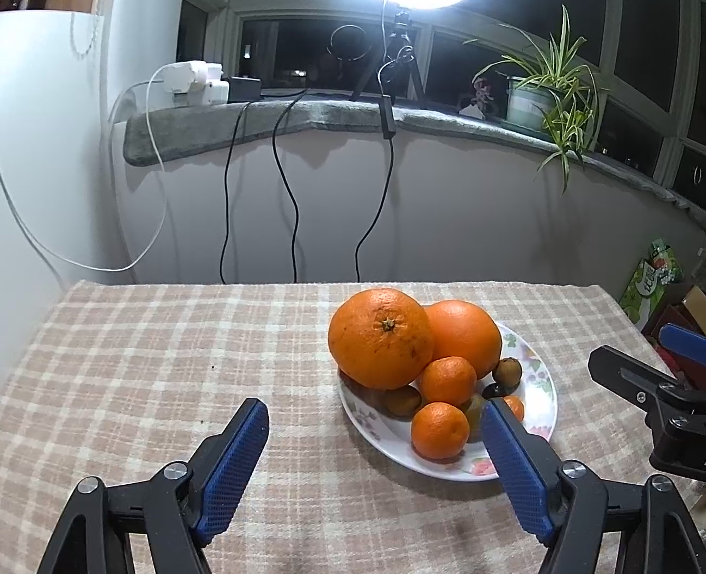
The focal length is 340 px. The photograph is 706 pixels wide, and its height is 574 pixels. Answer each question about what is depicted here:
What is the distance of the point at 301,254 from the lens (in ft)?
1.873

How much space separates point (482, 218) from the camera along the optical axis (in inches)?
22.15

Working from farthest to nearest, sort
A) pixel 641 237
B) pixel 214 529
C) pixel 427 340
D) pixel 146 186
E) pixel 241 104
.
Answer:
1. pixel 641 237
2. pixel 146 186
3. pixel 241 104
4. pixel 427 340
5. pixel 214 529

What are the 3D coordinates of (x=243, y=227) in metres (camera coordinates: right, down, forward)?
(-0.182, -0.100, 0.530)

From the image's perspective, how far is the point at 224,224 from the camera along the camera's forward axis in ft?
1.710

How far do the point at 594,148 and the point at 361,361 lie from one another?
1729mm

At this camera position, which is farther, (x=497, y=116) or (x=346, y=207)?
(x=497, y=116)

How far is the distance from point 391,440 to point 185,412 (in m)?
0.161

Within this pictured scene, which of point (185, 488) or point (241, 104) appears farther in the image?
point (241, 104)

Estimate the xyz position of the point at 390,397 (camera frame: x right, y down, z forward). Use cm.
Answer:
(2.7, 8.0, 23.2)

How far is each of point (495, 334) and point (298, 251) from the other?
398mm

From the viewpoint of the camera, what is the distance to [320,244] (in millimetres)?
564

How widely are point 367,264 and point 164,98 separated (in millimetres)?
491

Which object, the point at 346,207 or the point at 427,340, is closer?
the point at 427,340

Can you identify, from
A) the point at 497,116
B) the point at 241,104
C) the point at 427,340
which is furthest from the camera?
the point at 497,116

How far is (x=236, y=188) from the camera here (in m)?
0.491

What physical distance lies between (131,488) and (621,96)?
196.8 centimetres

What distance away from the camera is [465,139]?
47.8 centimetres

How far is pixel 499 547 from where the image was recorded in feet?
0.490

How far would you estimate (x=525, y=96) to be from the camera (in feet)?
1.644

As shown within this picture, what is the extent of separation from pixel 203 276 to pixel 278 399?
40.0 centimetres

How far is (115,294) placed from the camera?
0.336 m

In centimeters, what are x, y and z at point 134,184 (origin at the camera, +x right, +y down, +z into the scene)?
(-36.6, -17.7, 45.2)
